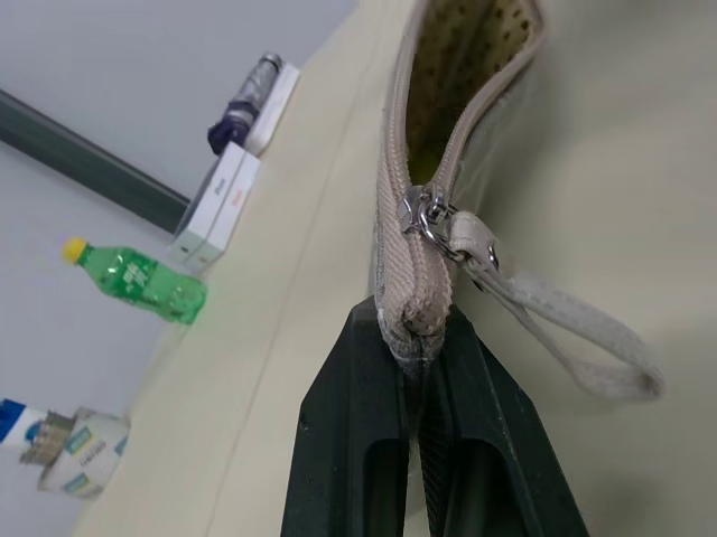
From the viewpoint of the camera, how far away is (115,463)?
476mm

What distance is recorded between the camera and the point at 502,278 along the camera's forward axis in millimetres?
71

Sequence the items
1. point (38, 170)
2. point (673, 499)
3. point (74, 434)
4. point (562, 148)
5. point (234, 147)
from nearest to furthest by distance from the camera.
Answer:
point (673, 499), point (562, 148), point (74, 434), point (234, 147), point (38, 170)

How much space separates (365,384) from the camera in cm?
6.4

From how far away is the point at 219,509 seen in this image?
25.6cm

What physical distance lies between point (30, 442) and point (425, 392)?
1.761ft

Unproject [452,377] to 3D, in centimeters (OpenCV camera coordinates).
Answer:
(1.4, 1.6, 6.5)

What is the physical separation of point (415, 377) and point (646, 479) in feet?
0.206

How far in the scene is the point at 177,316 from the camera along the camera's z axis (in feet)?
1.651

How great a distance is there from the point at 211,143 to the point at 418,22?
57.3cm

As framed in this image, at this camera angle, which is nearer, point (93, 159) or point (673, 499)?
point (673, 499)

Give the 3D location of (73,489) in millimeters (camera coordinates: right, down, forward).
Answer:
(-300, 232, 462)

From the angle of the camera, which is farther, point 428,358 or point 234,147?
point 234,147

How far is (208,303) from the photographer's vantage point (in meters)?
0.500

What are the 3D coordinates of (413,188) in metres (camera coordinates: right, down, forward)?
(0.010, -0.015, 0.080)

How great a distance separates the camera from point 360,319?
0.076m

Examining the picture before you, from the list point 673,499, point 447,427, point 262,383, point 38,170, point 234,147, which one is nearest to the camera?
point 447,427

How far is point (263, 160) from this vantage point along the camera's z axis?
2.087ft

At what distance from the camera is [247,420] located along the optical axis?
0.285 metres

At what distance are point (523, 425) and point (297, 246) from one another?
0.319 m

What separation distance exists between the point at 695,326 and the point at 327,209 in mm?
281

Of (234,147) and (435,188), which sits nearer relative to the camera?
(435,188)

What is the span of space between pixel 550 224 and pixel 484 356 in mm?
102
